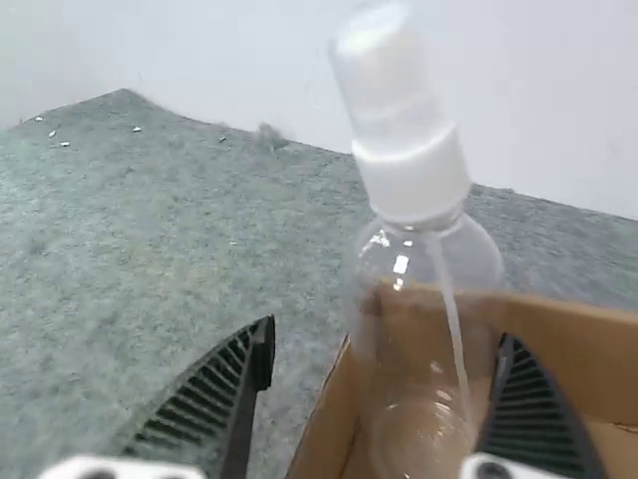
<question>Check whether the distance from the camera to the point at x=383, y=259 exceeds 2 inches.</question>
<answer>yes</answer>
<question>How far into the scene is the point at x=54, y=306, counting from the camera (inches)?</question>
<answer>~10.1 inches</answer>
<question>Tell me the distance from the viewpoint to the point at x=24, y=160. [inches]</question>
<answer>~16.9 inches</answer>
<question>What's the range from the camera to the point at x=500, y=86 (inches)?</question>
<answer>~11.4 inches</answer>
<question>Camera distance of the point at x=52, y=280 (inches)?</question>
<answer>~10.9 inches</answer>
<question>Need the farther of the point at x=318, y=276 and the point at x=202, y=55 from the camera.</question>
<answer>the point at x=202, y=55</answer>
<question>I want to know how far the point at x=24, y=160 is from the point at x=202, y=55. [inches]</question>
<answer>~7.8 inches</answer>
